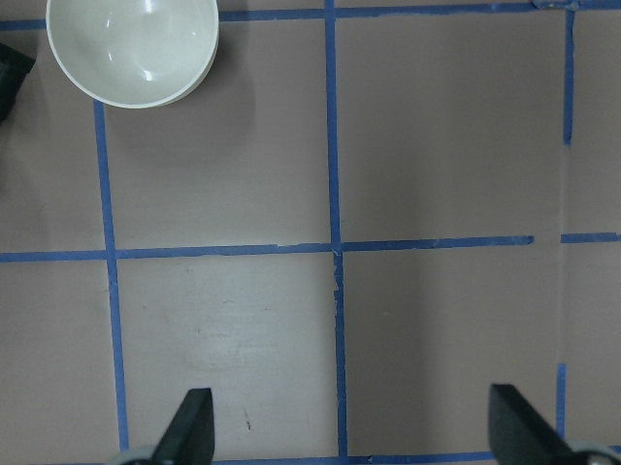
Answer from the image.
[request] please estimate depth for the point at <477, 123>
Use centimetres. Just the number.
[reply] 46.5
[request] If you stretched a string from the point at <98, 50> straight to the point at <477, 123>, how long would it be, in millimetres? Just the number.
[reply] 388
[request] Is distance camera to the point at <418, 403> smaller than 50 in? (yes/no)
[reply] Yes.
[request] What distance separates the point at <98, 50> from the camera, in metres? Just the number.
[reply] 0.443
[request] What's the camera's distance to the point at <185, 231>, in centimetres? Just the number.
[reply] 47.6
